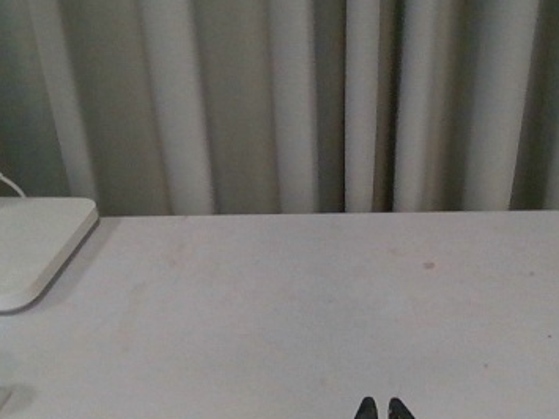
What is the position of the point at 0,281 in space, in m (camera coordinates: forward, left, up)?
(0.452, 0.198, -0.052)

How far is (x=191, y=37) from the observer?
0.552 meters

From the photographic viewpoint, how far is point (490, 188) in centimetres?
56.6

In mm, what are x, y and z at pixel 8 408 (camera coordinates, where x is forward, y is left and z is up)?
(353, 153, -113)

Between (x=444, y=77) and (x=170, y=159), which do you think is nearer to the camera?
(x=444, y=77)

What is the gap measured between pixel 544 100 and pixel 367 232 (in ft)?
0.650

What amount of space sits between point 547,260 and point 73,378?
35.5cm

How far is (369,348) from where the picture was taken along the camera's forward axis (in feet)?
1.268

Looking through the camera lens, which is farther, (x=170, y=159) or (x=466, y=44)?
(x=170, y=159)

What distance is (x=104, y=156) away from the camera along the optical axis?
0.620 meters

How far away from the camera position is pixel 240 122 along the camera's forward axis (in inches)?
23.78

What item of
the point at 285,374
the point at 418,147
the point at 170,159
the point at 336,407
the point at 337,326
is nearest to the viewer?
the point at 336,407

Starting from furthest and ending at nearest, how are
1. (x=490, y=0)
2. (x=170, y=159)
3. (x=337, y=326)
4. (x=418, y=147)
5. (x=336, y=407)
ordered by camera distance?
(x=170, y=159) > (x=418, y=147) > (x=490, y=0) > (x=337, y=326) > (x=336, y=407)

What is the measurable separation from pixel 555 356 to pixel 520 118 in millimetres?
246

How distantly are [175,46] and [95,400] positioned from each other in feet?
1.049

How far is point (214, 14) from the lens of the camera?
564mm

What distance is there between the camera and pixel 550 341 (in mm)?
383

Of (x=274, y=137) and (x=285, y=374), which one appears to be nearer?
(x=285, y=374)

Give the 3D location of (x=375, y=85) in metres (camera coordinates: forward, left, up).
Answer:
(0.549, -0.083, 0.105)

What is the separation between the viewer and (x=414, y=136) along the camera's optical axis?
555mm

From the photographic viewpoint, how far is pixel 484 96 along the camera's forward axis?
0.543m

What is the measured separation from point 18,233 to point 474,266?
0.366m

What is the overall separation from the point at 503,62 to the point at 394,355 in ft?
0.914
